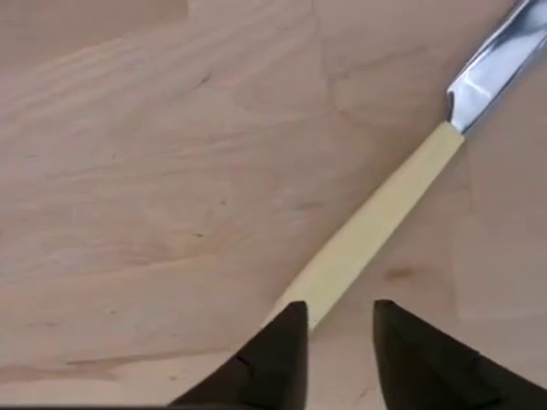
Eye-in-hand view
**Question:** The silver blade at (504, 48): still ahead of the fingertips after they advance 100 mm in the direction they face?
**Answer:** Nope.

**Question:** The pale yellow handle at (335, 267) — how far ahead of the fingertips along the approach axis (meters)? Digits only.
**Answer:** 0.066

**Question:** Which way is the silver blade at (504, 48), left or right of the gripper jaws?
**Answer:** right

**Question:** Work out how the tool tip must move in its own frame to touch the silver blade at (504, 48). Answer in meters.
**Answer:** 0.061 right; 0.066 up; 0.068 forward

